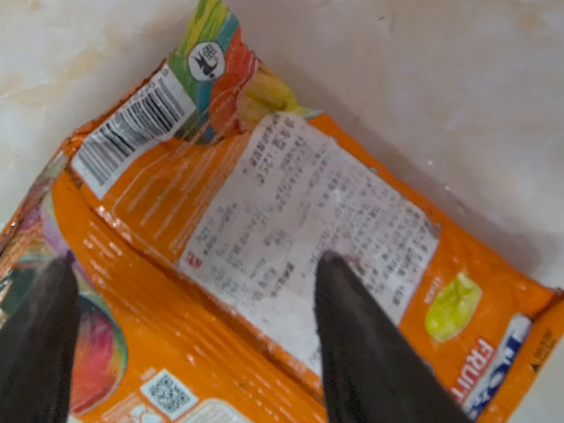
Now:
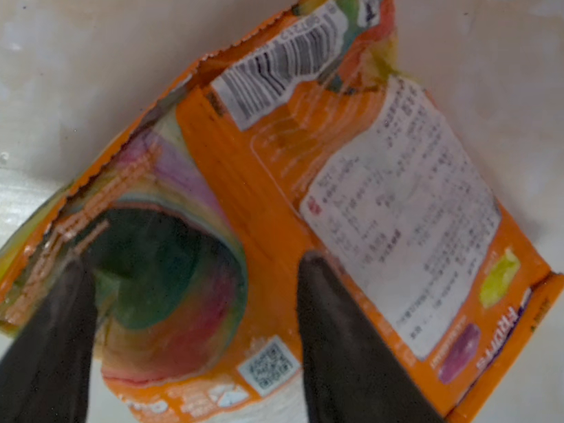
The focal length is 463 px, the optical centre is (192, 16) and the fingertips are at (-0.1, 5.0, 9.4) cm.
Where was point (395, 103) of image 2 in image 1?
[263, 140]
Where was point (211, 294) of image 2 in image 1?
[94, 335]
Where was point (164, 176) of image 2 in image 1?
[46, 240]
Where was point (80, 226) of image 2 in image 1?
out of view
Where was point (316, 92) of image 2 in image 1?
[182, 149]
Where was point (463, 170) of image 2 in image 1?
[364, 194]
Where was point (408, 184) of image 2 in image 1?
[295, 216]
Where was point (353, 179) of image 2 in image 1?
[235, 226]
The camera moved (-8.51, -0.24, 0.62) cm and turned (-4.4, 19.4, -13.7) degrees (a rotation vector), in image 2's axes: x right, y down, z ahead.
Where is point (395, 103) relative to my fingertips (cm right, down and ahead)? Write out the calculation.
In image 1: (263, 140)
Lens distortion: small
With the camera's turn undone = (263, 140) rotated by (4.4, -19.4, 13.7) degrees = (79, 99)
Parallax in x = 79 - 395 = -316 px
Pixels from centre = 79 - 192 = -113 px
Depth = (focal length * move right - pixels from centre * move ahead) / parallax = (463 * (-8.51) - (-113) * 0.62) / (-316) = (-3940.13 - (-70.06)) / (-316) = -3870.07 / (-316) = 12.2 cm
Right of the camera = (x - centre x) * depth / focal length = (395 - 192) * 12.2 / 463 = 5.3 cm
Down from the camera = (y - centre y) * depth / focal length = (103 - 16) * 12.2 / 463 = 2.3 cm
Offset = (right, down, depth) - fingertips = (5.3, 2.3, 12.2) - (-0.1, 5.0, 9.4) = (5.4, -2.7, 2.8) cm
Is that point where the fingertips would close? no
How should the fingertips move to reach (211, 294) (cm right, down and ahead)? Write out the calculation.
In image 1: (94, 335)
Lens distortion: small
With the camera's turn undone = (94, 335) rotated by (4.4, -19.4, 13.7) degrees = (-162, 279)
Parallax in x = -162 - 211 = -373 px
Pixels from centre = -162 - 192 = -354 px
Depth = (focal length * move right - pixels from centre * move ahead) / parallax = (463 * (-8.51) - (-354) * 0.62) / (-373) = (-3940.13 - (-219.48)) / (-373) = -3720.65 / (-373) = 10.0 cm
Right of the camera: about 0.4 cm
Down from the camera: about 5.6 cm
Offset = (right, down, depth) - fingertips = (0.4, 5.6, 10.0) - (-0.1, 5.0, 9.4) = (0.5, 0.6, 0.6) cm
Is that point where the fingertips would close? yes
